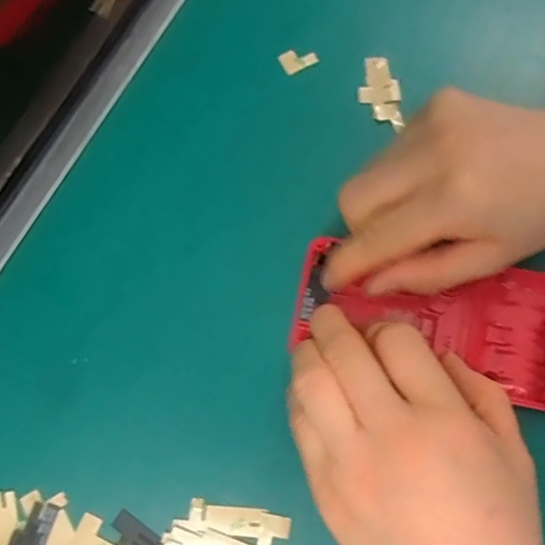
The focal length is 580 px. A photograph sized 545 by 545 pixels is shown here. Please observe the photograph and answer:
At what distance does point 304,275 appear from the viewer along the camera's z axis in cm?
27.9

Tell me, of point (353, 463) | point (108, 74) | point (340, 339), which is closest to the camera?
point (353, 463)

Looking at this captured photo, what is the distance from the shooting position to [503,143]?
234mm

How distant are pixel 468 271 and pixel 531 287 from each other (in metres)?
0.044

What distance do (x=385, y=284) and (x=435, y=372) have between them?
51 mm

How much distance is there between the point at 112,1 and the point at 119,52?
0.034m

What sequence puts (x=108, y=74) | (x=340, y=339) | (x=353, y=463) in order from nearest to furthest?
(x=353, y=463) < (x=340, y=339) < (x=108, y=74)

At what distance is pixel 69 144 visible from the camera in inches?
12.04

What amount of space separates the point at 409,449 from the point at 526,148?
0.419 ft

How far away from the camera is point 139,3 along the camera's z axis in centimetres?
33.1

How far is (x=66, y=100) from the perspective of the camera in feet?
1.038

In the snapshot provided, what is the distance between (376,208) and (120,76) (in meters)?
0.163

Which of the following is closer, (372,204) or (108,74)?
(372,204)

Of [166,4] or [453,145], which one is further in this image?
[166,4]

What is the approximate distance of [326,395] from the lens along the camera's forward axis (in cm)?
21.8

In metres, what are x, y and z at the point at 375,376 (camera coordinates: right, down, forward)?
(0.039, 0.040, 0.219)

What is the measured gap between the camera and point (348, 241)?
0.841ft

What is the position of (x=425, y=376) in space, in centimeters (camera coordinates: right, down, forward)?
(5.7, 3.9, 21.6)

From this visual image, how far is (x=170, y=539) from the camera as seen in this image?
0.248 metres

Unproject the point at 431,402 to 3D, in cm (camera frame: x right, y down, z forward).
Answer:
(5.8, 4.7, 21.0)

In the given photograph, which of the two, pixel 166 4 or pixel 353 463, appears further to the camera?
pixel 166 4

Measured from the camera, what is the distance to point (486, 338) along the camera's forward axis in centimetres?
26.9
